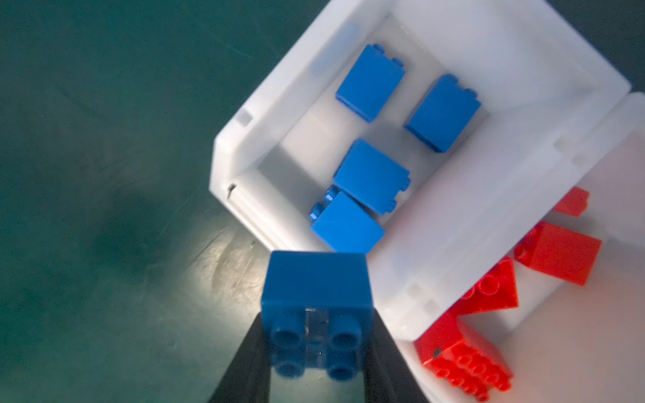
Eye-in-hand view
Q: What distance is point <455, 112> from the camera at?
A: about 7.0 in
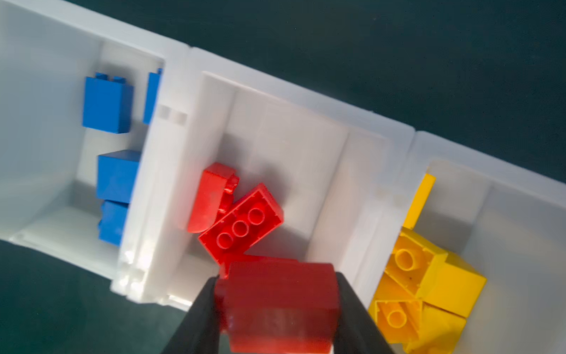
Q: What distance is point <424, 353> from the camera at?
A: about 8.0 in
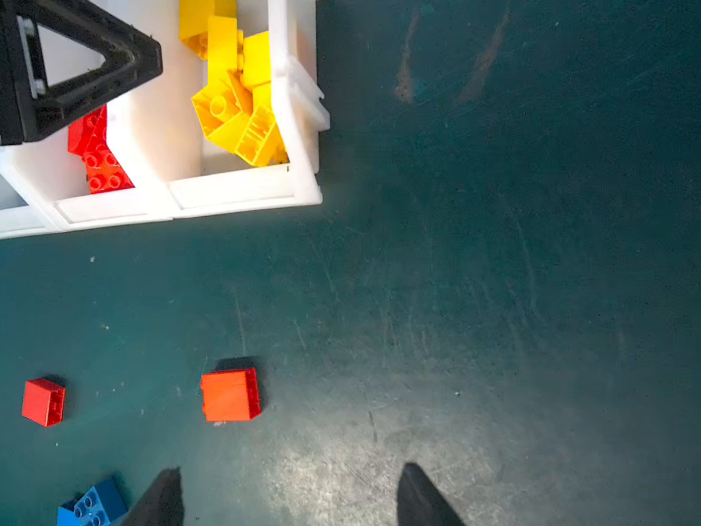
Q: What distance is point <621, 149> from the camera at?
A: about 9.2 in
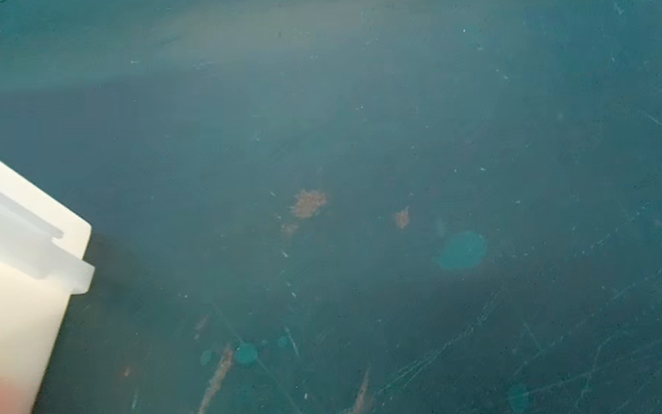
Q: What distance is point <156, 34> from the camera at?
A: about 11.8 in
